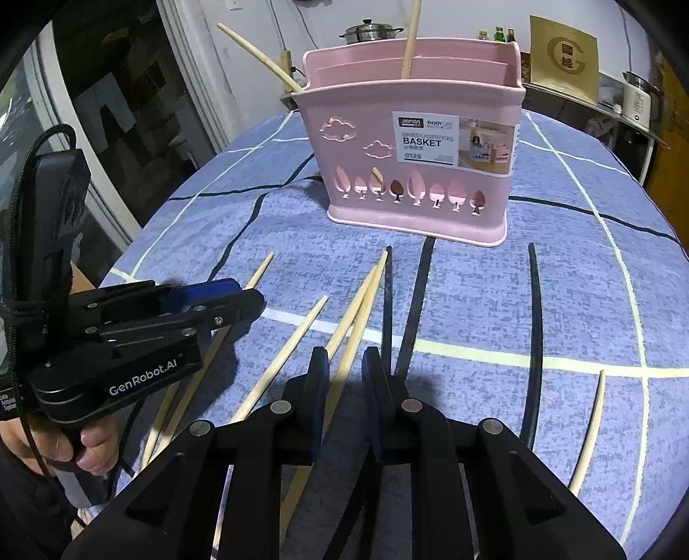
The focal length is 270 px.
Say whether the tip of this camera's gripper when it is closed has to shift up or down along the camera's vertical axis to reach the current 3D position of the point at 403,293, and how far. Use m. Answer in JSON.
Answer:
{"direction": "up", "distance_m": 0.034}

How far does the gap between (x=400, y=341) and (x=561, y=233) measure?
159 mm

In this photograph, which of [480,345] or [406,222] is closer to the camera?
[480,345]

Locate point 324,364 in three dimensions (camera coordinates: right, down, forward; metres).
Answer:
(-0.008, 0.031, 0.107)

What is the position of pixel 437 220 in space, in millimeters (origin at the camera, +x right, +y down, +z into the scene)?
(66, -48, 173)

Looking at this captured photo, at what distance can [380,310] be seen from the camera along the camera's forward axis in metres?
0.151

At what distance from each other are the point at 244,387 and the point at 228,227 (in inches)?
6.57

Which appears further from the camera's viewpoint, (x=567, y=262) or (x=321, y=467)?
(x=567, y=262)

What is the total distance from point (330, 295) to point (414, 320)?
0.179 feet

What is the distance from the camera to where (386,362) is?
13.1 centimetres

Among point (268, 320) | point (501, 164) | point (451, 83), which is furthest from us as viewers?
point (268, 320)

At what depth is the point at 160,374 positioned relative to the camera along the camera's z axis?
0.081 meters

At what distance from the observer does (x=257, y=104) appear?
3.076ft

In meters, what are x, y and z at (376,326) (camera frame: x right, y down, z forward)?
(0.019, 0.021, 0.145)

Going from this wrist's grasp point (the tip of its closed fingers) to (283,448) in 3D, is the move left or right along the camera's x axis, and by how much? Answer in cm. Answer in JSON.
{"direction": "left", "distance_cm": 1.8}

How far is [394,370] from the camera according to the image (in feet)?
0.419

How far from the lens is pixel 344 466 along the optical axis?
10.3cm

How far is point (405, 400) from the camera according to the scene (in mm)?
80

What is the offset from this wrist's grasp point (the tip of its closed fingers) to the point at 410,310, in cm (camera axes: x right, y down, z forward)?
(3.7, -2.4, 1.8)

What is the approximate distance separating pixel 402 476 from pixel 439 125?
178 millimetres

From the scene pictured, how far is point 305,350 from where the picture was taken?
14.6 centimetres

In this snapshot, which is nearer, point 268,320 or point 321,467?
point 321,467

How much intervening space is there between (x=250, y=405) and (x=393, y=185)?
0.537 feet

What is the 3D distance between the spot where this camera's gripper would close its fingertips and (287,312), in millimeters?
55

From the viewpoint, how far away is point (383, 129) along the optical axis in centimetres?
13.6

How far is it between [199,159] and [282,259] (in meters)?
1.941

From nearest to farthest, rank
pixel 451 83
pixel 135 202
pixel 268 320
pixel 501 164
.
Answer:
pixel 451 83 → pixel 501 164 → pixel 268 320 → pixel 135 202
